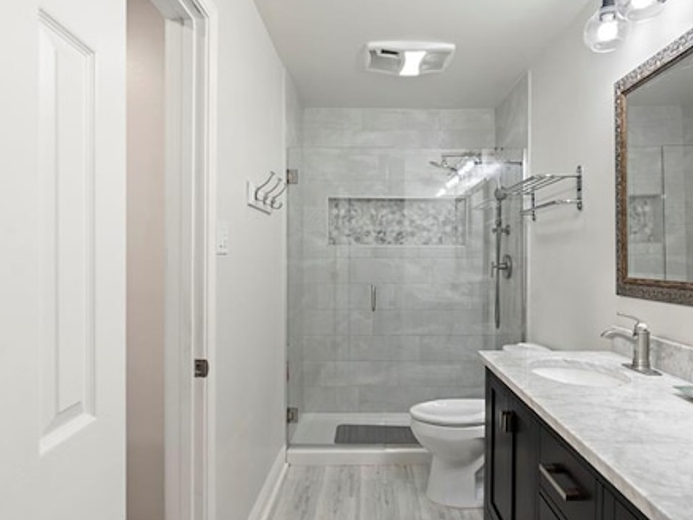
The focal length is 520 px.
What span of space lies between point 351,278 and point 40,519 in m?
3.00

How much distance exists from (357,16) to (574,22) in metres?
1.02

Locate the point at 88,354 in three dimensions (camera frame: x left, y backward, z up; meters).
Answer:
(0.40, -0.82, -0.15)

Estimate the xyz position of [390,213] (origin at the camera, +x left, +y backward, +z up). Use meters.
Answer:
(-0.32, -3.65, 0.32)

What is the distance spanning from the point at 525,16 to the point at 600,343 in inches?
60.4

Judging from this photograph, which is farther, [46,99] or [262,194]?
[262,194]

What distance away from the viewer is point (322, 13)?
2.48 meters

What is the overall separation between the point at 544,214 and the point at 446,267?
3.05 feet

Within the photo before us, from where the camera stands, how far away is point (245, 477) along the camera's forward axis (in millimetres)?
2146

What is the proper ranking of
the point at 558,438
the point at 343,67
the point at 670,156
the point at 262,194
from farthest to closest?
the point at 343,67 → the point at 262,194 → the point at 670,156 → the point at 558,438

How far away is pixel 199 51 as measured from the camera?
5.52 feet

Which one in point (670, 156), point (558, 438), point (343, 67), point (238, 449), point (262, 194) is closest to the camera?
point (558, 438)

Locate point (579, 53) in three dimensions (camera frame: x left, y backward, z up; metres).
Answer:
(-1.08, -2.39, 0.95)

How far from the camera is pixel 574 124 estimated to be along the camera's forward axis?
2426 millimetres

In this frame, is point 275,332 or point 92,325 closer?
point 92,325

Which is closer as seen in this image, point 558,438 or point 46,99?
point 46,99

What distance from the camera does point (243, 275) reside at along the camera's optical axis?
7.03ft

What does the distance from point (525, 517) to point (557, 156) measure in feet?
5.96

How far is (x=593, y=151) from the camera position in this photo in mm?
2219

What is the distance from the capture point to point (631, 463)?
88 cm

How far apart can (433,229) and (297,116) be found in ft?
3.95

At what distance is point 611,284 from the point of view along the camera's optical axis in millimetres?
2052

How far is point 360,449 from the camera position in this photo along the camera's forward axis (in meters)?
3.19
